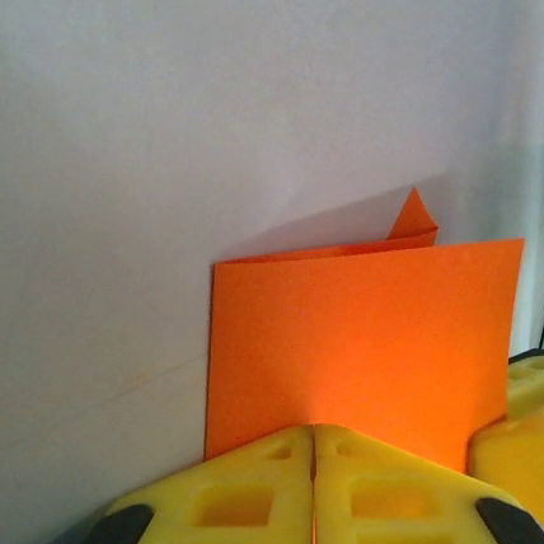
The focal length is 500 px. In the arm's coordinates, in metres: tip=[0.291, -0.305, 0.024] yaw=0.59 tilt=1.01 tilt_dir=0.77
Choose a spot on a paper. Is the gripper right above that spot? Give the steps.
Paper: pixel (362, 334)
Spot straight below the gripper: (280, 436)
Gap right in the image ≈ 0.014 m
Gap up in the image ≈ 0.018 m
Image right, in the arm's axes = (cos(yaw), sin(yaw)) = (cos(0.59), sin(0.59)) = (0.831, 0.556)
Image up, in the arm's axes = (-sin(yaw), cos(yaw)) = (-0.556, 0.831)
Move = gap right × image right + gap up × image up = 0.014 × (0.831, 0.556) + 0.018 × (-0.556, 0.831) = (0.002, 0.023) m
New position = tip + move = (0.291, -0.305) + (0.002, 0.023) = (0.293, -0.282) m
Length of the move = √(0.002² + 0.023²) = 0.023 m
Lined up (within 0.02 m)? 0.023 ≥ 0.02, so no
